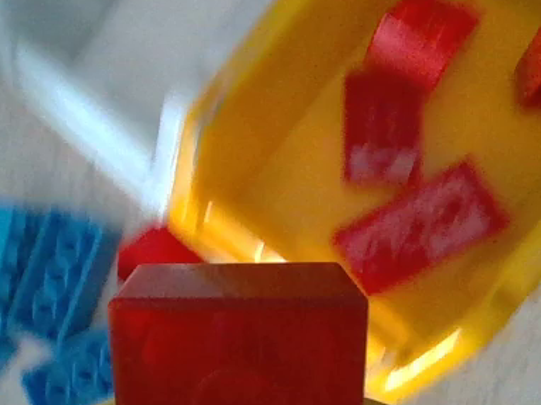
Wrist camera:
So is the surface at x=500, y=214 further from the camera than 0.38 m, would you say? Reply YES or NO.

NO.

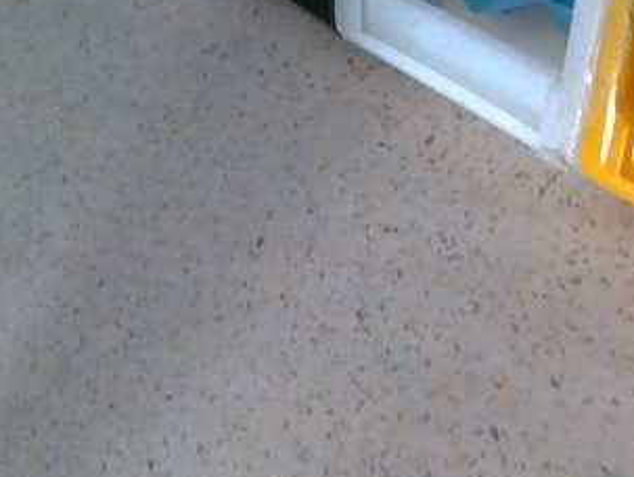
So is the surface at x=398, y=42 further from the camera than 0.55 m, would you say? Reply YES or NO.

NO.

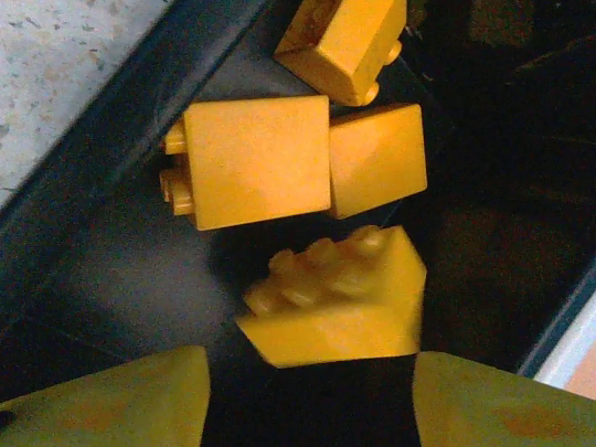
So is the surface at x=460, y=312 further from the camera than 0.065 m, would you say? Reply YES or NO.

YES.

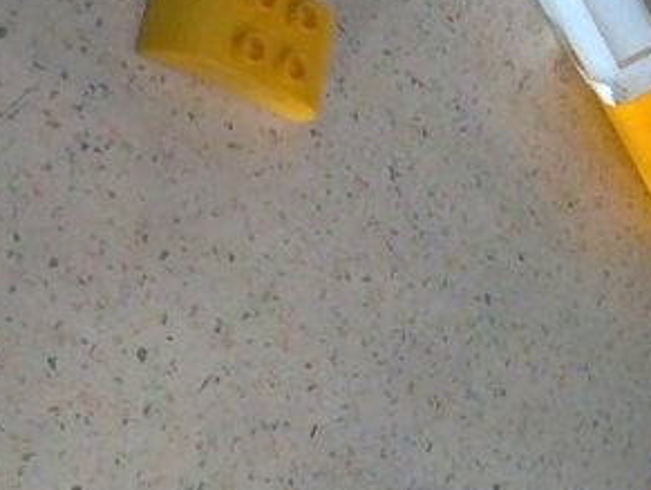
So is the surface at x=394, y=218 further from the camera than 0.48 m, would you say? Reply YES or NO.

NO.

